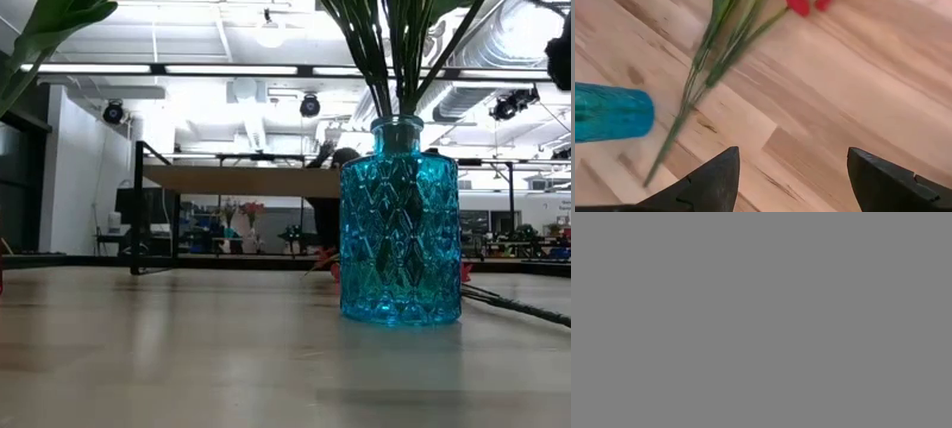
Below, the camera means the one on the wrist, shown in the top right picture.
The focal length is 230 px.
Is the vase at (599, 111) sitting left or right of the fingertips? Tell me briefly.
Answer: Easy: left.
How far in front of the end effector tip, along its axis, is the vase at (599, 111)? Tell me briefly.
Answer: That'd be 123mm.
